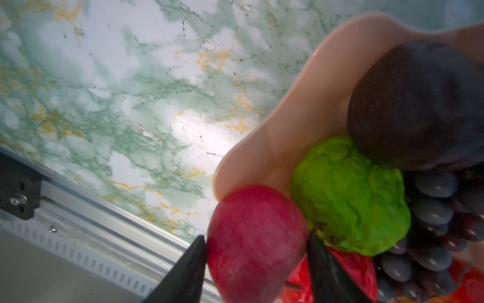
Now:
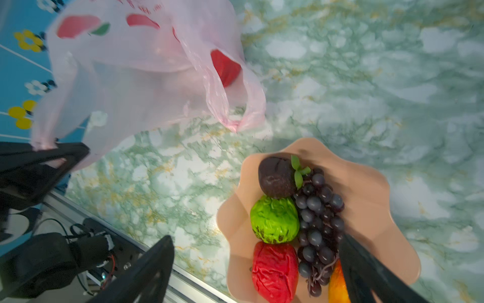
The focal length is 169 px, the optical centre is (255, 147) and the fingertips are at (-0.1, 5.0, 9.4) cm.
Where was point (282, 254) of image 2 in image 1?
[359, 273]
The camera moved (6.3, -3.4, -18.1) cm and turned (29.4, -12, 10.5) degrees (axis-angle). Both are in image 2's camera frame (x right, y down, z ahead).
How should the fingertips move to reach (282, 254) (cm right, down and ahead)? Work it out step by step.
Match in image 1: (359, 273)
Lens distortion: small
Corrected for the turn = (359, 273) rotated by (-29.4, 12, -10.5) degrees = (665, 574)
Shift in x = 665 − 282 = 383 px
Pixels from centre = 665 − 255 = 410 px
Depth = (focal length × move right − pixels from centre × move ahead) / shift = (169 × 6.3 − 410 × (-18.1)) / 383 = (1064.7 − (-7421)) / 383 = 8485.7 / 383 = 22.2 cm
Right of the camera ≈ 3.5 cm
Down from the camera ≈ 13.3 cm
From the fingertips = (right, down, depth) − fingertips = (3.5, 13.3, 22.2) − (-0.1, 5.0, 9.4) = (3.6, 8.3, 12.8) cm
Between the fingers? no
